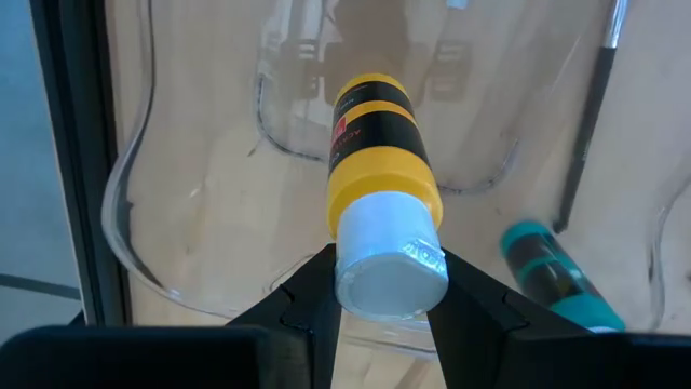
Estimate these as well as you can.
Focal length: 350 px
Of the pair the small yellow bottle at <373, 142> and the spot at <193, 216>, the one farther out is the spot at <193, 216>.
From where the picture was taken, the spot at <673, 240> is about 0.214 m away.
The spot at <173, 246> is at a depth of 0.235 m.
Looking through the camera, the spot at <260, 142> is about 0.197 m away.
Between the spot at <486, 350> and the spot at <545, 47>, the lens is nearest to the spot at <486, 350>.
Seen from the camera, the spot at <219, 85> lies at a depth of 0.183 m.
